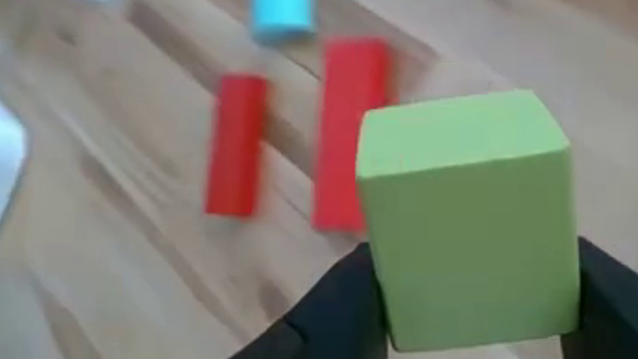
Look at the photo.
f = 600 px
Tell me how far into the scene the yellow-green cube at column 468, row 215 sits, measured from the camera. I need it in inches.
Looks like 3.2 inches.
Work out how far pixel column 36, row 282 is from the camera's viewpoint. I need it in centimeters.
That's 45.7 centimeters.
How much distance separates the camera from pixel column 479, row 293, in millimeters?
It's about 86 millimeters away.
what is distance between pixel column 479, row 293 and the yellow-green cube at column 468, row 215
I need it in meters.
approx 0.013 meters
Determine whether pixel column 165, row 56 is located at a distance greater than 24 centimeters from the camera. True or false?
True
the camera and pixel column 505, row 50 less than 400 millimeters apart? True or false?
True
